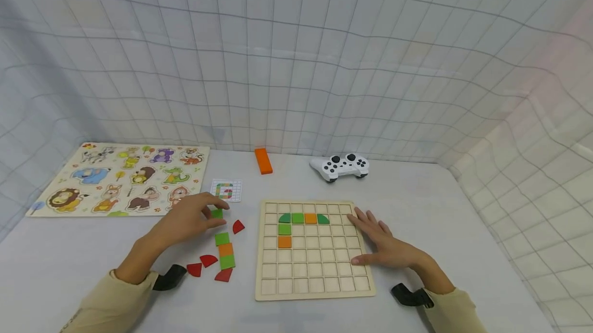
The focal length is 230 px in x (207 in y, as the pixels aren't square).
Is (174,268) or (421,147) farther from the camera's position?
(421,147)

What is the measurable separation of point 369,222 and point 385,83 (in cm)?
34.6

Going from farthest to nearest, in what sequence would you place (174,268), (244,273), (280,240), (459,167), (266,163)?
1. (459,167)
2. (266,163)
3. (280,240)
4. (244,273)
5. (174,268)

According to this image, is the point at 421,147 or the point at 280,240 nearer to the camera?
the point at 280,240

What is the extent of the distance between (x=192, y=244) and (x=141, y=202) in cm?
15.5

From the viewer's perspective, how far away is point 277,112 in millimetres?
550

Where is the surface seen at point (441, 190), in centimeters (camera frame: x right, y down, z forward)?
(41.0, 7.6, 64.0)

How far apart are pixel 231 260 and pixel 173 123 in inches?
14.86

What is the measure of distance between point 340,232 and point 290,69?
0.395m

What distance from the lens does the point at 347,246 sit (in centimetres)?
48.4

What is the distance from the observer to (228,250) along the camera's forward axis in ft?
1.476

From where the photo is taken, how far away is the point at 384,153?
67.1 centimetres

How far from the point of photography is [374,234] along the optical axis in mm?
470

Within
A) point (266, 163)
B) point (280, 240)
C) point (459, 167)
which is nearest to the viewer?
point (280, 240)

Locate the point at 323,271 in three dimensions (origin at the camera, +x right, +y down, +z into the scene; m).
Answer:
(0.052, 0.225, 0.443)

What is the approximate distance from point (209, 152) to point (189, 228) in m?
0.283

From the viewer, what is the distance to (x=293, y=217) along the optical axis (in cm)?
51.3

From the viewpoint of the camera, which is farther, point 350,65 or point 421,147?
point 421,147

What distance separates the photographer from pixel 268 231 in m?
0.482

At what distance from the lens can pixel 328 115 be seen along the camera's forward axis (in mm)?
560

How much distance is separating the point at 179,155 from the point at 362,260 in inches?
19.90

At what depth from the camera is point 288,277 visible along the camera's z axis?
0.427 meters

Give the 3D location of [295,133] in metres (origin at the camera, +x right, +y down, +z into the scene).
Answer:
(-0.002, -0.096, 0.602)
